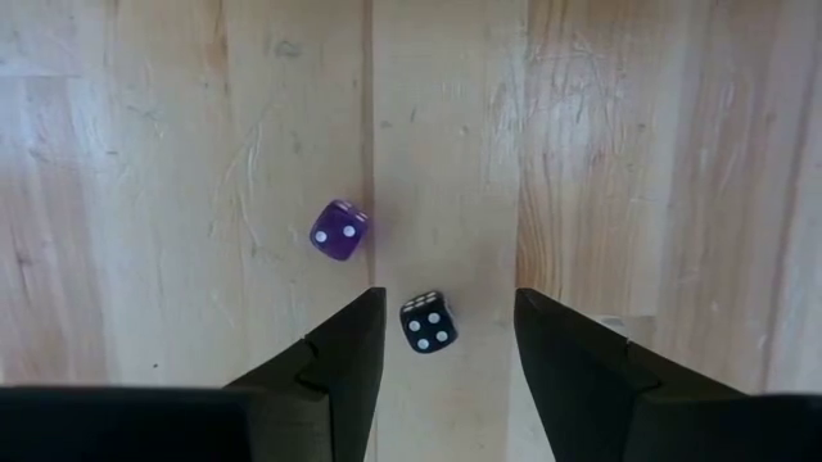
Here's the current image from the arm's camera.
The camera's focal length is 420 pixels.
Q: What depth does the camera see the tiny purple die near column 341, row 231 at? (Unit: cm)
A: 12 cm
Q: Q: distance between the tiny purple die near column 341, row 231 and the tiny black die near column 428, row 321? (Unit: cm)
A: 4 cm
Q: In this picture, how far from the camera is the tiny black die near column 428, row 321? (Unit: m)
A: 0.12 m
